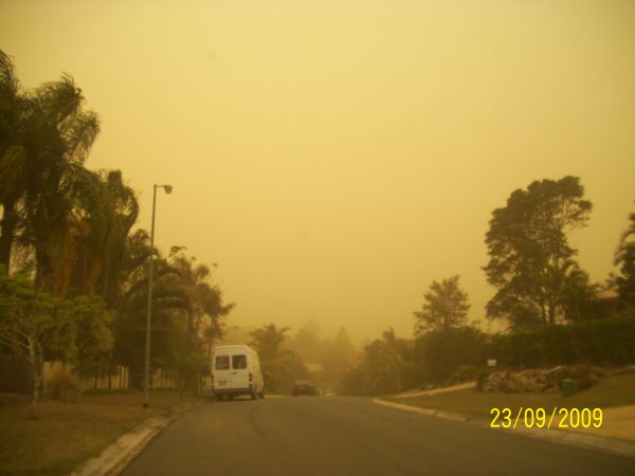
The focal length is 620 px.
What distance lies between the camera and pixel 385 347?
222 ft

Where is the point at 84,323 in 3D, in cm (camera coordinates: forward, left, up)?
(1958, 740, -270)

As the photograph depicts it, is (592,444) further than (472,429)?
No

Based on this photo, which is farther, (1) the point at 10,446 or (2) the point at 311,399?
(2) the point at 311,399

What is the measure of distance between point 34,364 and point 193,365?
22.2m

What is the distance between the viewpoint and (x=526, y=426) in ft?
53.5

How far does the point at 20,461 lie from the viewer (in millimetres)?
9859

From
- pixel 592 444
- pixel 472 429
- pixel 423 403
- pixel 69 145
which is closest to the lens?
pixel 592 444

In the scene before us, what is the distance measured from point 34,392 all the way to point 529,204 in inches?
1549

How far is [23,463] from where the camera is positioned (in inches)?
381

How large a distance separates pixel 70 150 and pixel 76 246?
13.6ft

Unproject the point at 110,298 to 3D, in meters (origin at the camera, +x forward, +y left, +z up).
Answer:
(30.95, 10.37, -3.05)

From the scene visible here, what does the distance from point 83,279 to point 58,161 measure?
6127 millimetres

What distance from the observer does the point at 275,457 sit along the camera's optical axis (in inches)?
440

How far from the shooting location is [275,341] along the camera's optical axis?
7056 cm

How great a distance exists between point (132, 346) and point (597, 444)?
25256mm

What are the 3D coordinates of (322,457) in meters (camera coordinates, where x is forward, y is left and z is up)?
(11.10, -0.09, -3.95)

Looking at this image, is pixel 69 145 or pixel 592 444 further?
pixel 69 145

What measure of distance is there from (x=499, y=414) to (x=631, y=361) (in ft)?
29.2

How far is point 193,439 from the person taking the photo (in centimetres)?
1438

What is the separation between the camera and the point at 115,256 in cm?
3002

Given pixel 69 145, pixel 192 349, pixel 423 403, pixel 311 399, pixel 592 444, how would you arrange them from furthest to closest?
pixel 192 349
pixel 311 399
pixel 423 403
pixel 69 145
pixel 592 444

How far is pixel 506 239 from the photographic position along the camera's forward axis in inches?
1893
